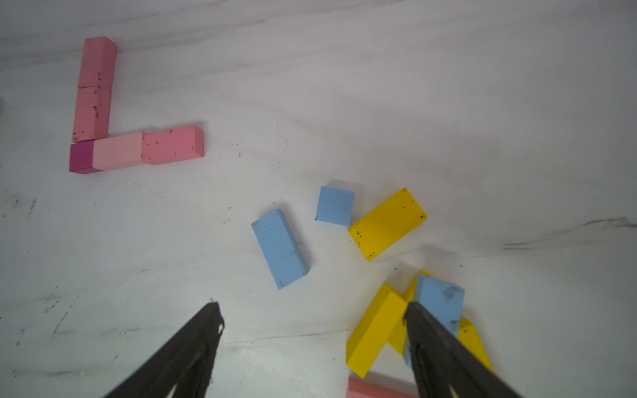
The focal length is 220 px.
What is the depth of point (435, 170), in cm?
20.5
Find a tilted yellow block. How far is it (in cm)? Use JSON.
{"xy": [376, 327], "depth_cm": 16.5}
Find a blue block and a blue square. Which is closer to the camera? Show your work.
Blue block: at (440, 299), depth ≈ 16.2 cm
Blue square: at (334, 206), depth ≈ 19.8 cm
Comparison: 16.2 < 19.8
Closer to the camera: blue block
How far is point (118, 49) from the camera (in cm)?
27.7
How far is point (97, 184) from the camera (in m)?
0.253
